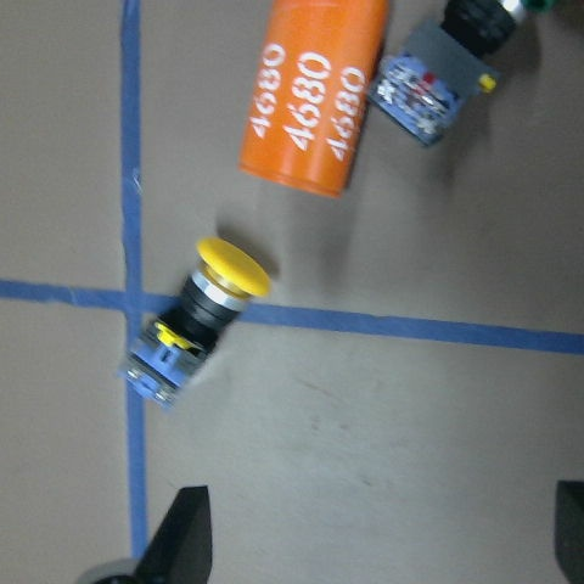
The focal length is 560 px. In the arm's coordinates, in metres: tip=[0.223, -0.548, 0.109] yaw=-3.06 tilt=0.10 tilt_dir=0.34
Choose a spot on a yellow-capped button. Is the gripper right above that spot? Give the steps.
Yellow-capped button: pixel (226, 260)
Going straight down, the gripper lands at: (385, 377)
Error right in the image ≈ -0.068 m
Error up in the image ≈ 0.061 m
Image right, in the arm's axes = (cos(yaw), sin(yaw)) = (cos(-3.06), sin(-3.06)) = (-0.997, -0.082)
Image up, in the arm's axes = (-sin(yaw), cos(yaw)) = (0.082, -0.997)
Move = error right × image right + error up × image up = -0.068 × (-0.997, -0.082) + 0.061 × (0.082, -0.997) = (0.073, -0.055) m
Target = tip + move = (0.223, -0.548) + (0.073, -0.055) = (0.296, -0.603) m
Length of the move = √(0.073² + (-0.055)²) = 0.091 m
Lined up (within 0.02 m)? 0.091 ≥ 0.02, so no
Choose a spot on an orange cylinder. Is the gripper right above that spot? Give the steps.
Orange cylinder: pixel (321, 45)
Going straight down, the gripper lands at: (385, 377)
Error right in the image ≈ -0.022 m
Error up in the image ≈ 0.141 m
Image right, in the arm's axes = (cos(yaw), sin(yaw)) = (cos(-3.06), sin(-3.06)) = (-0.997, -0.082)
Image up, in the arm's axes = (-sin(yaw), cos(yaw)) = (0.082, -0.997)
Move = error right × image right + error up × image up = -0.022 × (-0.997, -0.082) + 0.141 × (0.082, -0.997) = (0.033, -0.139) m
Target = tip + move = (0.223, -0.548) + (0.033, -0.139) = (0.256, -0.687) m
Length of the move = √(0.033² + (-0.139)²) = 0.143 m
Lined up (within 0.02 m)? 0.143 ≥ 0.02, so no
